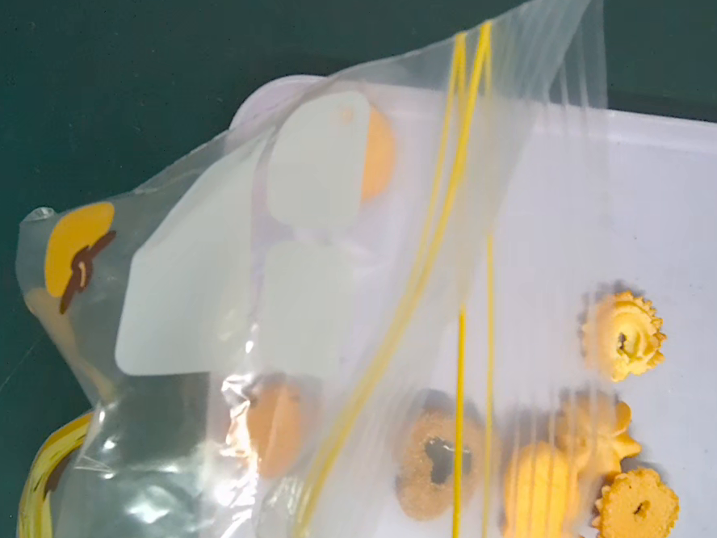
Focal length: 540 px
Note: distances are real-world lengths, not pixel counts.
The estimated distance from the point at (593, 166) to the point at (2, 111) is 273 mm.
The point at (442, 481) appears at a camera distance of 268 mm.
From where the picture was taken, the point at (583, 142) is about 283 mm away.
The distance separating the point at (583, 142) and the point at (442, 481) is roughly 168 mm.
